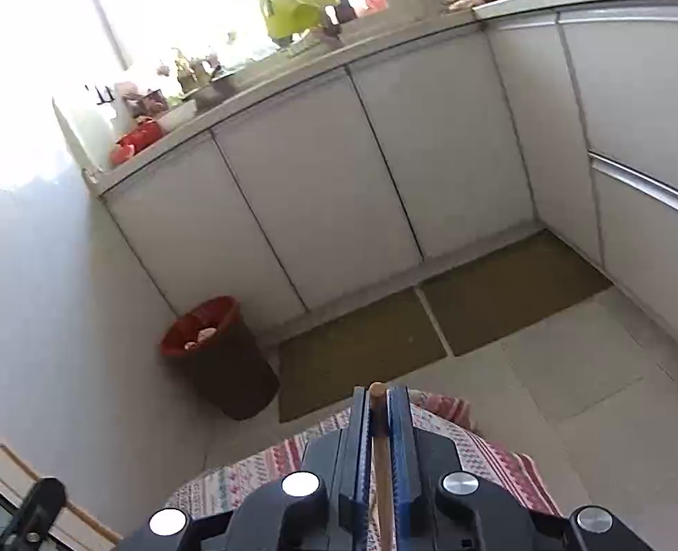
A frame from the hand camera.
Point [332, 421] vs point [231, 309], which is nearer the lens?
Point [332, 421]
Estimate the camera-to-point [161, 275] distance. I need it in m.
1.25 meters
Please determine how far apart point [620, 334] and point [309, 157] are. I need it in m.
0.92 meters
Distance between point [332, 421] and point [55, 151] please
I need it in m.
1.00 meters
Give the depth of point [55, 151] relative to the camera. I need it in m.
0.95 meters
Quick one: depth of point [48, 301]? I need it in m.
0.78 meters
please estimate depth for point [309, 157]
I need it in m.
1.13 meters
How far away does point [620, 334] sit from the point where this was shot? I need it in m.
0.84 meters
